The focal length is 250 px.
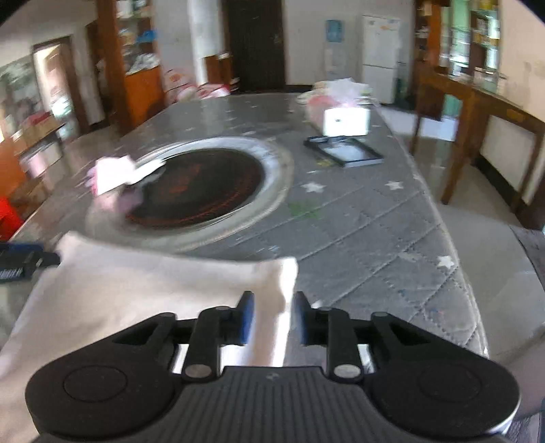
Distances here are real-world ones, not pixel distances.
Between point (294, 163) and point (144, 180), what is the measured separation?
0.787ft

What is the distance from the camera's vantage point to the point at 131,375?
48mm

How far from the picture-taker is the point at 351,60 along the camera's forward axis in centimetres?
305.8

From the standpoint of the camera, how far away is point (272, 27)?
3037 millimetres

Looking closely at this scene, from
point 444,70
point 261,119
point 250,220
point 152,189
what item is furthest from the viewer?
point 444,70

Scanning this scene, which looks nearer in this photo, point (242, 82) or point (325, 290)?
point (325, 290)

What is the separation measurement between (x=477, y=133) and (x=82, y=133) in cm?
570.5

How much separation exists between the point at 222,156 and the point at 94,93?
14.822 ft

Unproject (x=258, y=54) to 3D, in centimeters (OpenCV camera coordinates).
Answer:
(-22.3, -298.9, 338.5)

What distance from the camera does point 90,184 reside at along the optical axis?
13.96 inches

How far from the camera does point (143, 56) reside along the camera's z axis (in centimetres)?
249.5

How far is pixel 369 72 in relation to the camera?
2.87m

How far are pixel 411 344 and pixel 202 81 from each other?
3.90 m

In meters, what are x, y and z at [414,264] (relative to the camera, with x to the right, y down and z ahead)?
(0.133, 0.027, 0.209)

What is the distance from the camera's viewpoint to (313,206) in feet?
0.92

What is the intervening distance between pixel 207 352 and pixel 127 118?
3.52 m

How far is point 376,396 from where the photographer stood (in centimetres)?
4.4

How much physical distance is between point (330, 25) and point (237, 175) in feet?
13.26

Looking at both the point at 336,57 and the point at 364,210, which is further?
the point at 336,57

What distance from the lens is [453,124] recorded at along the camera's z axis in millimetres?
2659

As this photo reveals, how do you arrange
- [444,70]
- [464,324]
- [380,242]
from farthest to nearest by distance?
[444,70], [380,242], [464,324]

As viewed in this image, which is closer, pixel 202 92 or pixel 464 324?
pixel 464 324

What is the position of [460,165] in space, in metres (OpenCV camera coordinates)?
(1.136, -0.423, 1.179)
